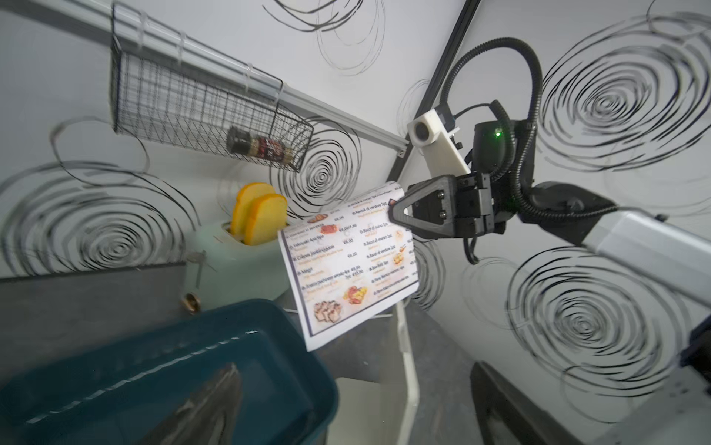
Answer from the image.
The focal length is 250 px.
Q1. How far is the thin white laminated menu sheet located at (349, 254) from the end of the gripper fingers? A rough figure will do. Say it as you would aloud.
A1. One hundred fifty-one millimetres.

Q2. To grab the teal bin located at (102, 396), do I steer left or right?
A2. Left.

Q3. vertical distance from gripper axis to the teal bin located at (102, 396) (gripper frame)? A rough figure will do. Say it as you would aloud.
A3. Down two hundred forty-six millimetres.

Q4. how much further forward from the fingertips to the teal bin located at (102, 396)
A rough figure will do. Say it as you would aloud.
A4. One hundred thirty-three millimetres.

